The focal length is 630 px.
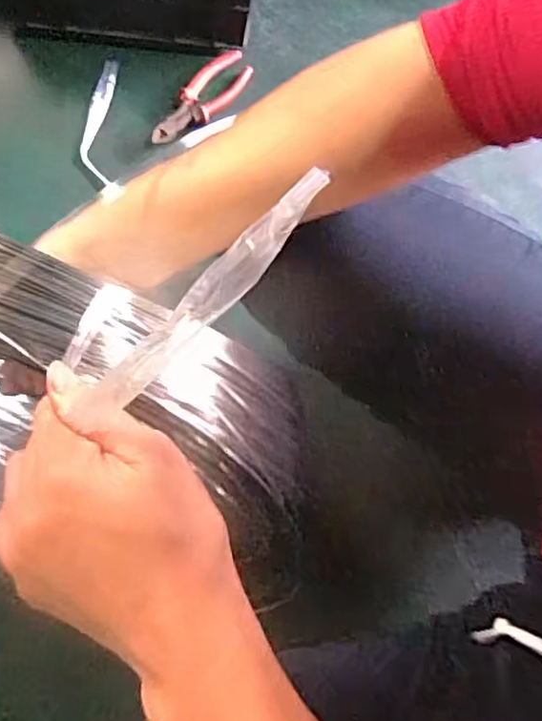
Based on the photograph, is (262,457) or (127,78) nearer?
(262,457)

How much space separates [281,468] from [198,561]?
221 mm

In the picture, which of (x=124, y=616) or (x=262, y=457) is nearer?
(x=124, y=616)

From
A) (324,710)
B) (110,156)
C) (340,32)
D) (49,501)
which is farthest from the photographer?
(340,32)

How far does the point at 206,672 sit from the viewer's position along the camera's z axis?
24.3 centimetres

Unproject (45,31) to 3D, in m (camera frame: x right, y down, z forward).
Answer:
(-0.285, -0.412, 0.694)

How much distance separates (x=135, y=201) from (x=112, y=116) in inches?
18.52

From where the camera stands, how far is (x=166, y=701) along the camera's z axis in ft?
0.83

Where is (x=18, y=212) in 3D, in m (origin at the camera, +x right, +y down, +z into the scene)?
(-0.318, -0.183, 0.744)

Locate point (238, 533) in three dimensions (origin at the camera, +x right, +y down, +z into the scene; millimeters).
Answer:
(-25, 102, 460)

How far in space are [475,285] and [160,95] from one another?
0.48 meters

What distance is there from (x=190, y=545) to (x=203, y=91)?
1.988 ft

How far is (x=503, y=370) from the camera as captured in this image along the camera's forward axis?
45.8 cm

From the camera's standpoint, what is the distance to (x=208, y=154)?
0.31 metres

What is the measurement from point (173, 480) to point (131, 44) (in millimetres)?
648

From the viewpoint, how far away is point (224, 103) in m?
0.72

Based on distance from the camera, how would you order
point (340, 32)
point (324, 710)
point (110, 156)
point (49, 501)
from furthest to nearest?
point (340, 32), point (110, 156), point (324, 710), point (49, 501)

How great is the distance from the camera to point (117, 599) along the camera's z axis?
0.817ft

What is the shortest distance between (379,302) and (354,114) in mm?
170

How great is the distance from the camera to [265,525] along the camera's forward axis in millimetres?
467

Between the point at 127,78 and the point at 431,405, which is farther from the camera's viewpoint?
the point at 127,78

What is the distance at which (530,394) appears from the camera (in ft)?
1.51

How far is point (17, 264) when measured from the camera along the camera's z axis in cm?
30.5
